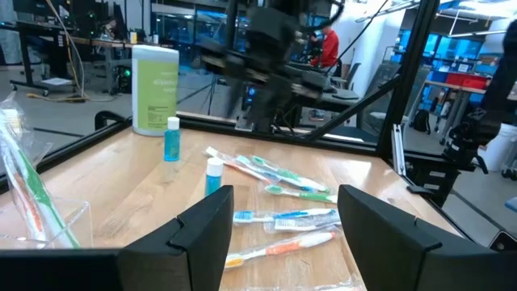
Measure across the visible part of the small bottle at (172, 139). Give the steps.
True size ≈ 9.2 cm
Edges: (172, 117), (172, 161)
Size in the image = 161 - 117 = 44 px
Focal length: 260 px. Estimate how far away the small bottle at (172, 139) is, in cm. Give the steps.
Distance from the camera = focal length × true size / size in the image = 260 × 9.2 / 44 = 54.4 cm
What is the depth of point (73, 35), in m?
3.750
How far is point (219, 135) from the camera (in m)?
0.742
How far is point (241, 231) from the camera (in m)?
0.368
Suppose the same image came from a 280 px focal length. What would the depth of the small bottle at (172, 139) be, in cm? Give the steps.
Distance from the camera = focal length × true size / size in the image = 280 × 9.2 / 44 = 58.5 cm
